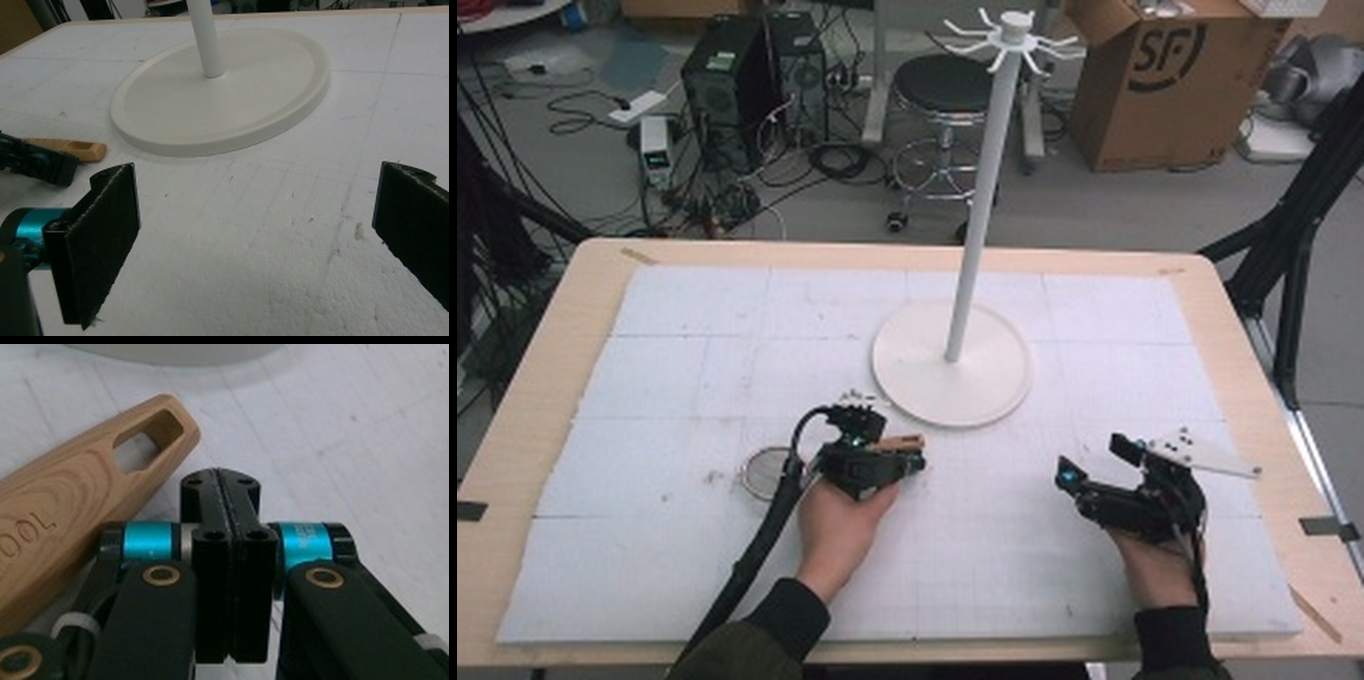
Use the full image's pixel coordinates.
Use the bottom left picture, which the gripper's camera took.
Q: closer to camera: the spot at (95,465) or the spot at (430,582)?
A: spot at (95,465)
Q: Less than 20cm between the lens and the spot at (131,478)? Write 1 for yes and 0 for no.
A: 1
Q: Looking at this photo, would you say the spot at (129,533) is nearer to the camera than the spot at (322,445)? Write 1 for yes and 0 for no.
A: 1
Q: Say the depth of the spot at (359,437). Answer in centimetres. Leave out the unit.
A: 16.3
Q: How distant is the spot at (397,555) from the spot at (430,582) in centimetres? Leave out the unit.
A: 1.6
